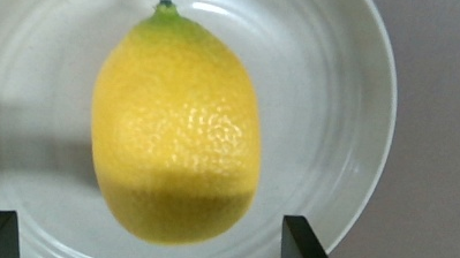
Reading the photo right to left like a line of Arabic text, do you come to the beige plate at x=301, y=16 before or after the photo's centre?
before

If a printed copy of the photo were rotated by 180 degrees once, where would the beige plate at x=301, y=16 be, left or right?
left

